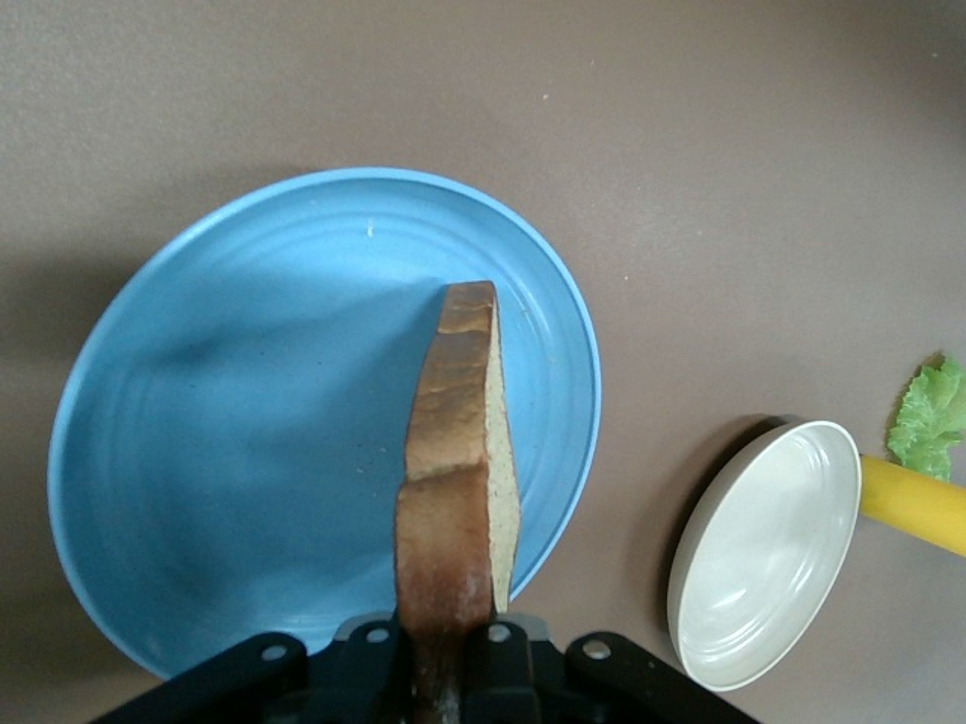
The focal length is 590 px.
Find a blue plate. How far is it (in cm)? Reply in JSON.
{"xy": [227, 453], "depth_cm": 19.9}
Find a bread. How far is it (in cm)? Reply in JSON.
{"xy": [458, 453], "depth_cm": 12.4}
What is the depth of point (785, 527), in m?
0.431
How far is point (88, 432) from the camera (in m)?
0.164
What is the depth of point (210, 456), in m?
0.196
